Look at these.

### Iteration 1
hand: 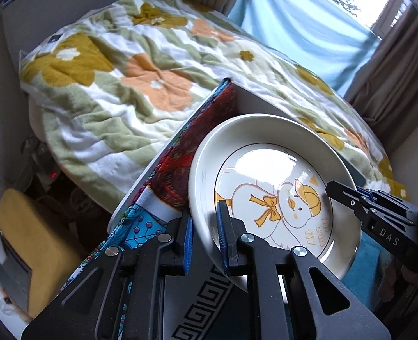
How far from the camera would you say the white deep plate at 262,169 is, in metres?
About 0.159 m.
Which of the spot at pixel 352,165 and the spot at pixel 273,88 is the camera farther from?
The spot at pixel 273,88.
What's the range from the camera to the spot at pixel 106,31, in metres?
About 0.411 m.

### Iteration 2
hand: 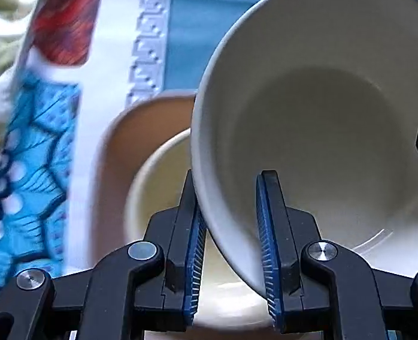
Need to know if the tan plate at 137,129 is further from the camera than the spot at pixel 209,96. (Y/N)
Y.
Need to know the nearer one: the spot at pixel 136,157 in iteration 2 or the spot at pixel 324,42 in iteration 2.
The spot at pixel 324,42 in iteration 2.
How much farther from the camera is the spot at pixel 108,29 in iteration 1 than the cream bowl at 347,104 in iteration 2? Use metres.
0.270 m.
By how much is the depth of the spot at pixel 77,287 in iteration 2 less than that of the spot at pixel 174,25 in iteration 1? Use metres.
0.496 m.
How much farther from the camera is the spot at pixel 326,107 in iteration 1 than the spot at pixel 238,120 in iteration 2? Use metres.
0.518 m.
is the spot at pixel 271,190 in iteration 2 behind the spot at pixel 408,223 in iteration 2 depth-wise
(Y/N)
N.
